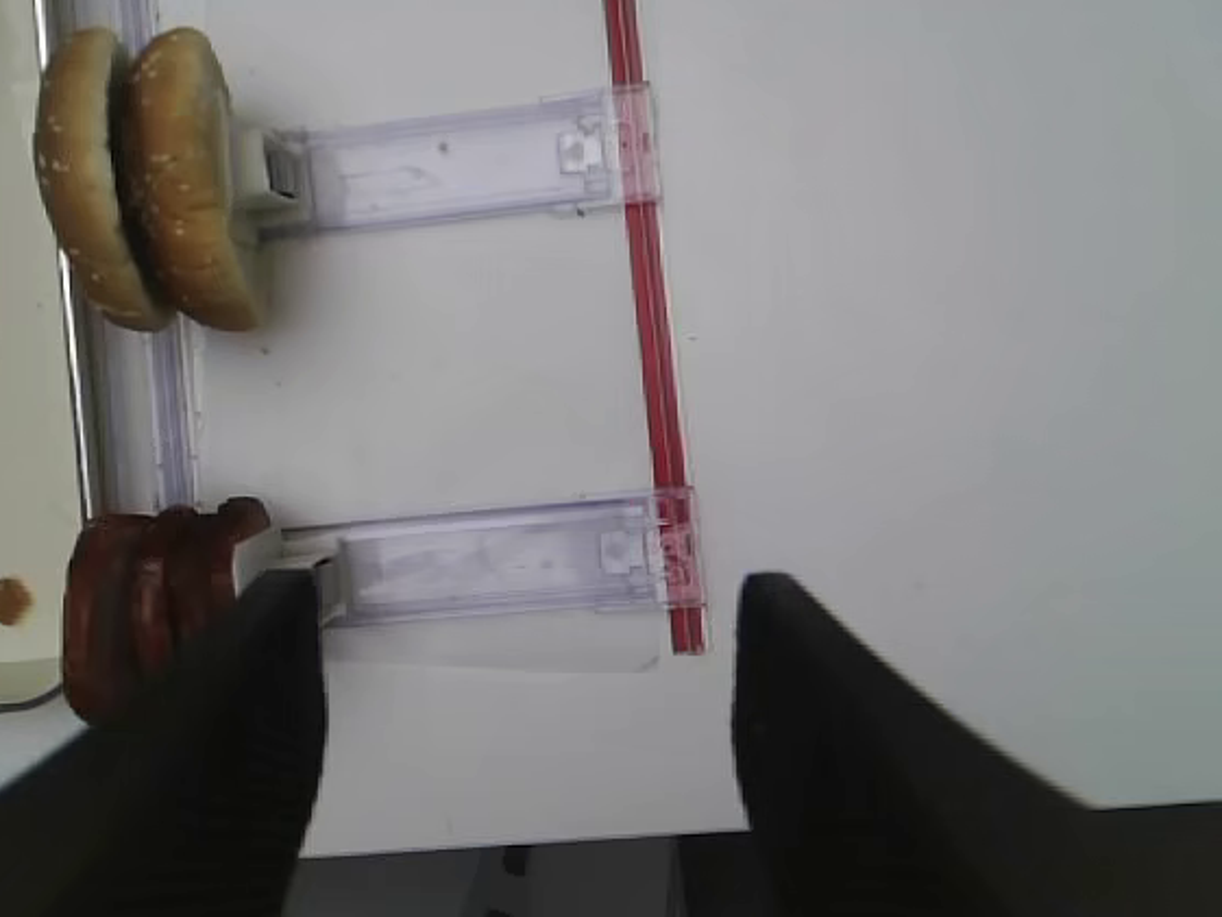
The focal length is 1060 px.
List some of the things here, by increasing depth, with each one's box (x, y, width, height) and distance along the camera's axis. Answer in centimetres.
1. bread slice with meat: [33, 28, 139, 303], 26.8 cm
2. bread slice with meat: [122, 28, 144, 303], 28.0 cm
3. brown burger patty: [61, 514, 91, 209], 28.9 cm
4. clear plastic container: [283, 490, 423, 135], 34.8 cm
5. clear plastic container: [255, 85, 405, 152], 35.2 cm

